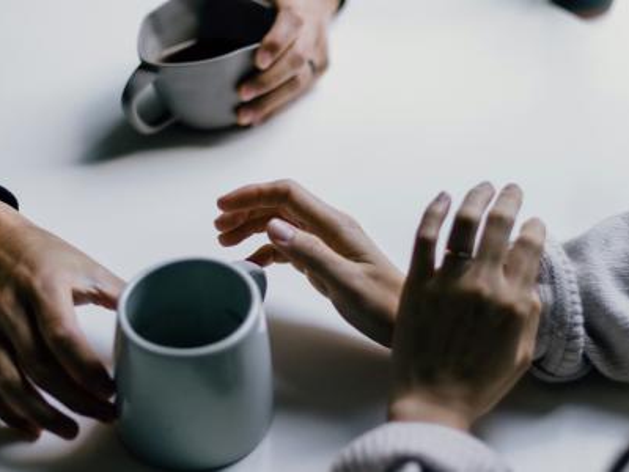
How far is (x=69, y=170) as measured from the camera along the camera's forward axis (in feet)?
2.63

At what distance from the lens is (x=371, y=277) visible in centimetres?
67

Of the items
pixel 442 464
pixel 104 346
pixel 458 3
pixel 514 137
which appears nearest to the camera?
pixel 442 464

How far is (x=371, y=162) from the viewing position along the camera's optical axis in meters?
0.80

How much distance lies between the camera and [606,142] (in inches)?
31.9

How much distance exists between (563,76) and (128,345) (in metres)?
0.49

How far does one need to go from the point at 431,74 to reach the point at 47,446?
0.45 m

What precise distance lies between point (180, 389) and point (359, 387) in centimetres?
14

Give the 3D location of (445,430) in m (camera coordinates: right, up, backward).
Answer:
(0.07, -0.11, -0.57)

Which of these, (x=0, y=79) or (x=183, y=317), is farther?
(x=0, y=79)

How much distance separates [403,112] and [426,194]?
0.33ft

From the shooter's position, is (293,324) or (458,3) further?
(458,3)

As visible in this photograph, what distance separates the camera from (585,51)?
90 centimetres

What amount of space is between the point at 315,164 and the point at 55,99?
23cm

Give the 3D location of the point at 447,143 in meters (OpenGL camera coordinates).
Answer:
(0.11, 0.07, -0.82)

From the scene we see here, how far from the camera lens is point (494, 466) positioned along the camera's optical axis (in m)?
0.55

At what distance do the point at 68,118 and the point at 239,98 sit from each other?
145 mm

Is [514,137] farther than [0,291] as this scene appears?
Yes

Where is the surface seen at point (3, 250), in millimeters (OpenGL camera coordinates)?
(-207, -10, -707)

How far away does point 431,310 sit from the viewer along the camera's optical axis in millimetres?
625

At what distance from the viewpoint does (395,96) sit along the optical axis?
0.86 metres

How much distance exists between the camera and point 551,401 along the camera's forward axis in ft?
2.07

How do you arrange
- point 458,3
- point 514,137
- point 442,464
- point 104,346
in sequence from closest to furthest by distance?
point 442,464, point 104,346, point 514,137, point 458,3
